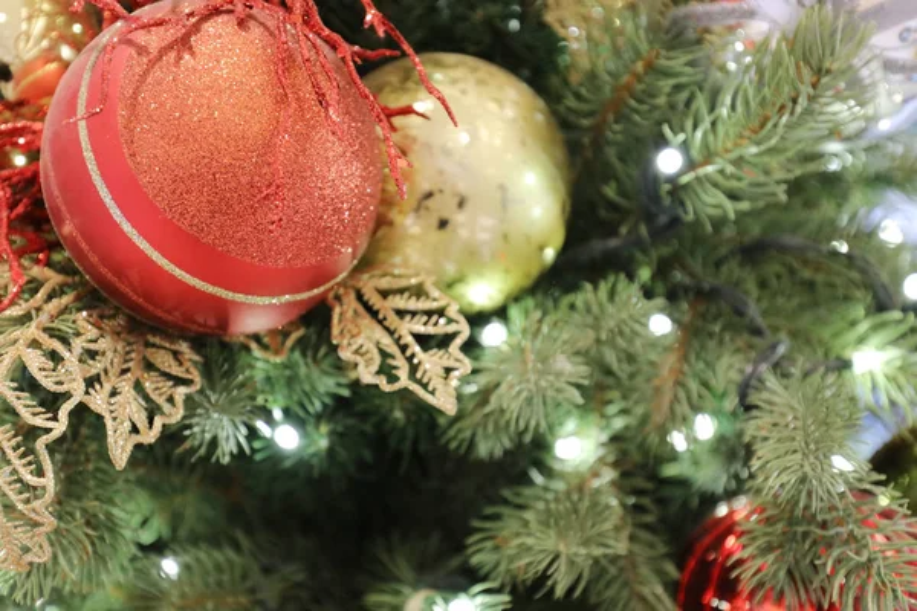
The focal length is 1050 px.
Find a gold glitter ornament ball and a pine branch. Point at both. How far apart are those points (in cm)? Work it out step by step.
Gold glitter ornament ball: pixel (473, 182), depth ≈ 32.5 cm
Pine branch: pixel (521, 384), depth ≈ 32.0 cm
Gap in the image plane ≈ 6.4 cm
Depth gap = 32.5 - 32.0 = 0.5 cm
Distance = √(gap in the image plane² + depth gap²) = √(6.4² + 0.5²) = 6.4 cm
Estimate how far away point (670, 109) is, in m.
0.35
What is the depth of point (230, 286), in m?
0.29
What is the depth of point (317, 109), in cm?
28.9
